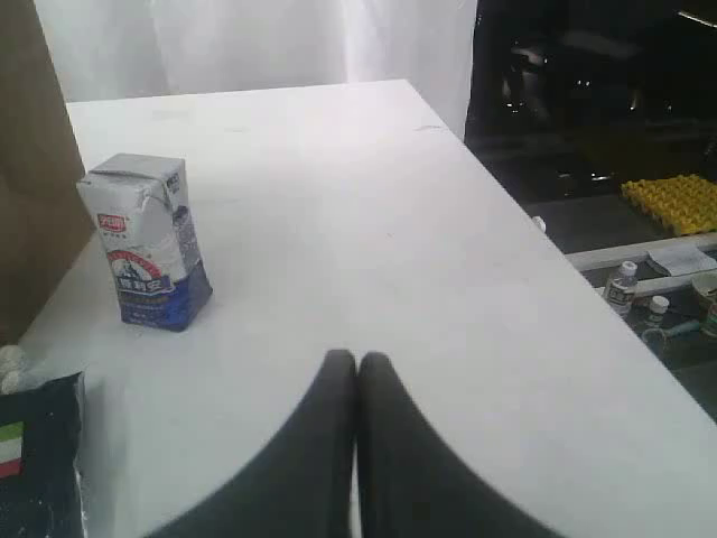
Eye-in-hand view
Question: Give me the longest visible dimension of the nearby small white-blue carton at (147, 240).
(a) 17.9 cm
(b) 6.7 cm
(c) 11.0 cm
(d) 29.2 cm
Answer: c

